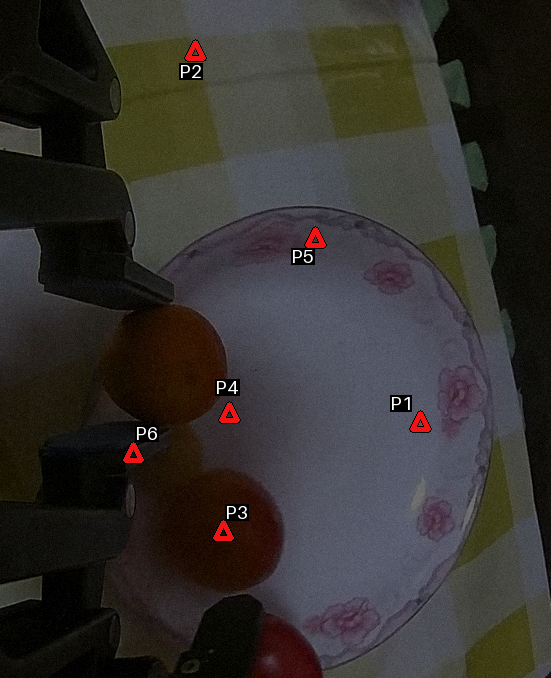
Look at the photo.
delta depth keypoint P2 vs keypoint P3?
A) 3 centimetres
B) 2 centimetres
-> A
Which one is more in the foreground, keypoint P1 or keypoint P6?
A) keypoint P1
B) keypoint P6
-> B
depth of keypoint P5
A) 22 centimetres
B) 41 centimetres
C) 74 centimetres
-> A
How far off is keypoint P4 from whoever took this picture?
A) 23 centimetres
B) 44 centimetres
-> A
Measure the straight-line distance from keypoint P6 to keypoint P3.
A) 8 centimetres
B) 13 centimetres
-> A
